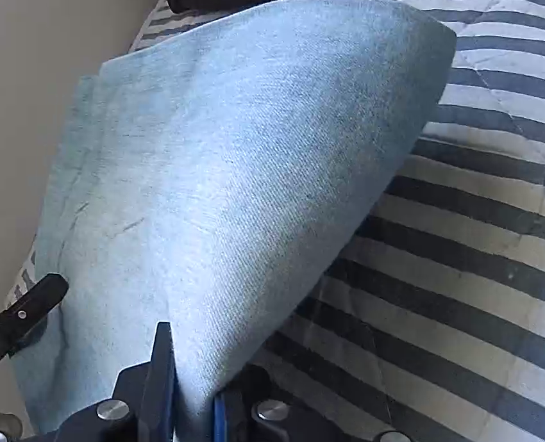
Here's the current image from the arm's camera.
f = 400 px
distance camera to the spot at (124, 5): 40.1 cm
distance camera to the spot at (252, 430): 7.6 cm
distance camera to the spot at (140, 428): 7.1 cm
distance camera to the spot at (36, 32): 33.5 cm
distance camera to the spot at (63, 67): 36.9 cm
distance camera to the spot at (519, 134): 14.0 cm
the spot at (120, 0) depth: 39.6 cm
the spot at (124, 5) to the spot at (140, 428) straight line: 47.0 cm
